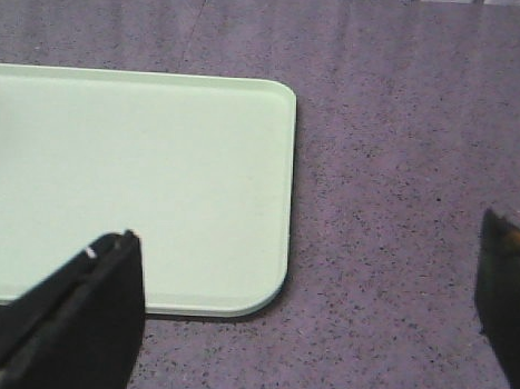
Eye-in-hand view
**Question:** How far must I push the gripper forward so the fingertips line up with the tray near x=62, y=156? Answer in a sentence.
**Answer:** The gripper's remaining advance to be level with the tray near x=62, y=156 is 29.8 cm.

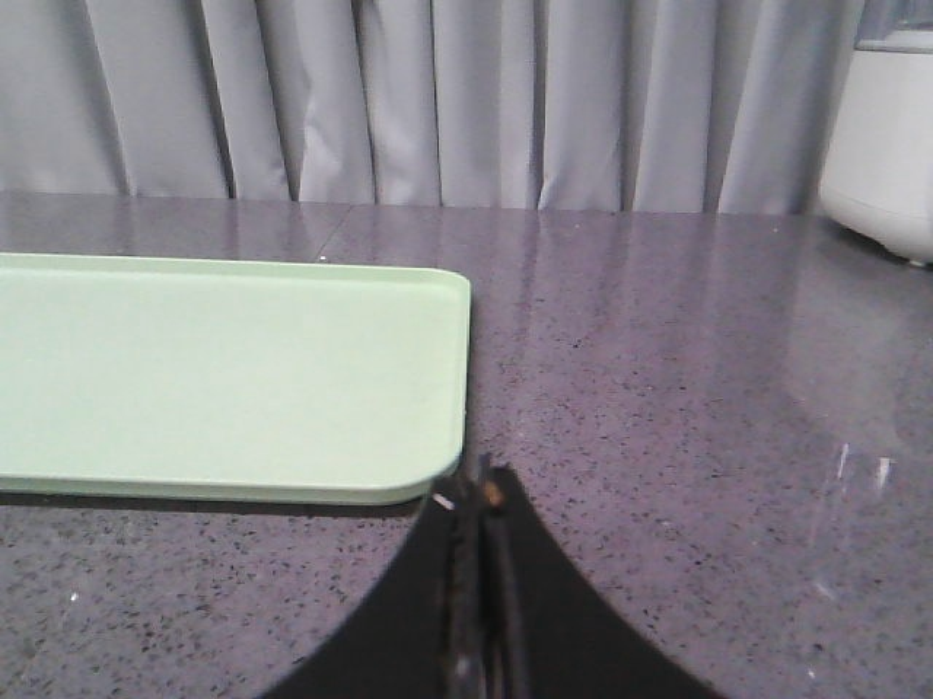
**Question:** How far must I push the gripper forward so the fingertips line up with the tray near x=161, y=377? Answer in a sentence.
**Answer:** The gripper's remaining advance to be level with the tray near x=161, y=377 is 23.4 cm.

